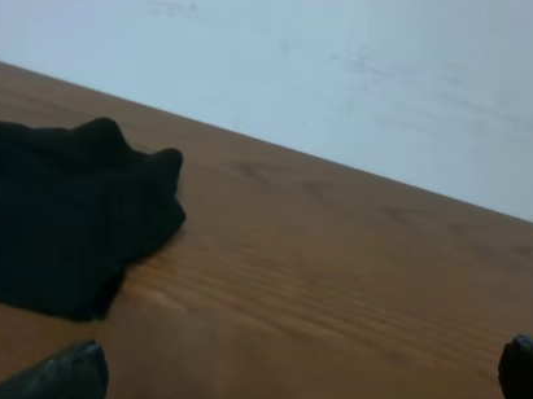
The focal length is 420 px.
Q: Project the fingertip-to-black fabric at x=30, y=209 vector onto the approach axis: how long is it in centimetres?
A: 18.3 cm
Q: teleop check: sideways distance from claw to the black fabric at x=30, y=209 in centimetres?
A: Left by 18.6 cm
